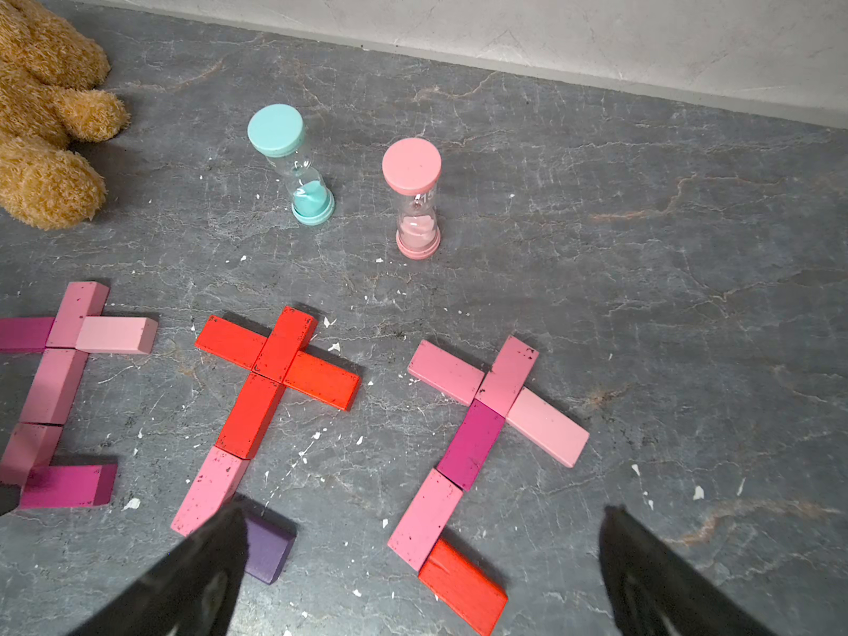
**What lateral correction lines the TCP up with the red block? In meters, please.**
right by 0.022

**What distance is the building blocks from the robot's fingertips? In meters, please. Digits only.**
0.249

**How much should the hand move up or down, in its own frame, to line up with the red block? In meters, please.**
down by 0.182

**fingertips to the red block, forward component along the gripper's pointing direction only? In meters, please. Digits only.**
0.086

